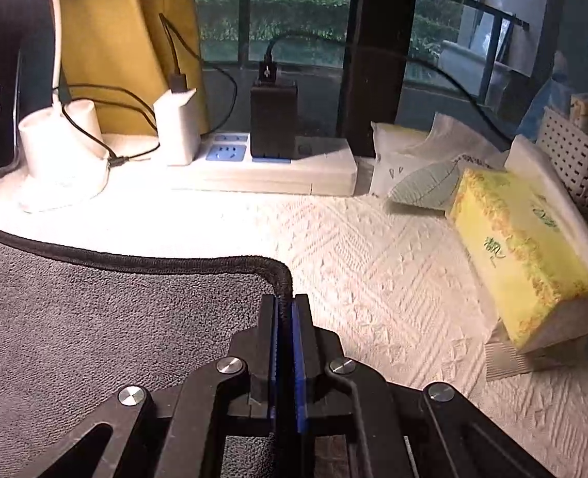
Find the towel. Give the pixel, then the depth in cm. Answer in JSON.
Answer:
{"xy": [54, 336], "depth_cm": 14.2}

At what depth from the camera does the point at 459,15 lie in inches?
72.18

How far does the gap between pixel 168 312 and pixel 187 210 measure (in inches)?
4.60

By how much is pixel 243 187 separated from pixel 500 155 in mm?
253

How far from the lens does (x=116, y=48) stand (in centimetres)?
23.1

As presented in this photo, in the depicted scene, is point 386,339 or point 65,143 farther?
point 65,143

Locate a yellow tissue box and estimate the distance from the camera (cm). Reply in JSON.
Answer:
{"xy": [529, 263], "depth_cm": 13.2}

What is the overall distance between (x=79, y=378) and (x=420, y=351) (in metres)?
0.192

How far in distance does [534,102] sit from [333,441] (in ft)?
1.208

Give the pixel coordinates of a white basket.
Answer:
(586, 165)

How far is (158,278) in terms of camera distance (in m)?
0.167

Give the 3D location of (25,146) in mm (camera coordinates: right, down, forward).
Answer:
(-277, -90, 230)

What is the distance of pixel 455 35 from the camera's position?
77.51 inches

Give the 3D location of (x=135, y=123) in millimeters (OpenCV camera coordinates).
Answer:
(-178, -128, 310)

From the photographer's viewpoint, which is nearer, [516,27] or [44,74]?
[44,74]

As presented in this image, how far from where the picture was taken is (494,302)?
165mm

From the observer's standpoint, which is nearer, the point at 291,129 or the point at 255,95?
the point at 255,95

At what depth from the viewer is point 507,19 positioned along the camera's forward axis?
130.6 centimetres

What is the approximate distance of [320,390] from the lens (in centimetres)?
7.3

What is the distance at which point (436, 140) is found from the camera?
0.826ft
